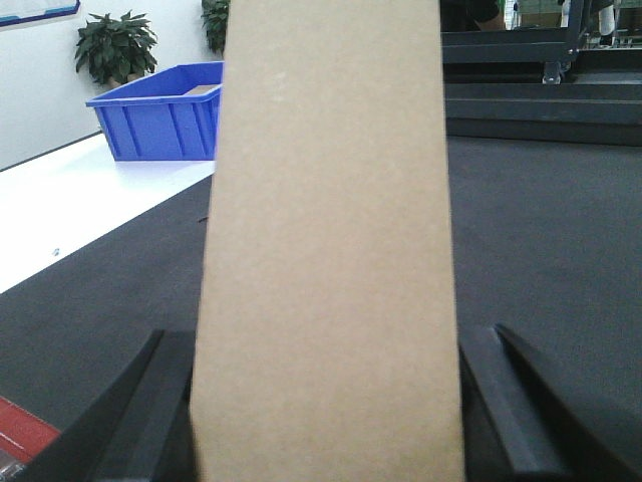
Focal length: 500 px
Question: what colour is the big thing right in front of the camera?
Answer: light brown

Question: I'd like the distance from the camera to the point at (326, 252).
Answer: Measured from the camera, the point at (326, 252) is 3.4 inches away.

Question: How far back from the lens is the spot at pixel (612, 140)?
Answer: The distance between the camera and the spot at pixel (612, 140) comes out to 36.9 inches.

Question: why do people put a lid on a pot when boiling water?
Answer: it keeps the heat in so the water boils faster.

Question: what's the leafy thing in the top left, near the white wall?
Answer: it's a green potted plant.

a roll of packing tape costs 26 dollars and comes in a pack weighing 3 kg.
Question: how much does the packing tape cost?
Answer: the packing tape costs 26 dollars.

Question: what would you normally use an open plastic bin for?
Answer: it's normally used for storing or carrying things.

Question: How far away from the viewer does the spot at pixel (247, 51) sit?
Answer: In this image, the depth of the spot at pixel (247, 51) is roughly 3.8 inches.

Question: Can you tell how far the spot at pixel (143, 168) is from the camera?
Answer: Measured from the camera, the spot at pixel (143, 168) is 50.1 inches away.

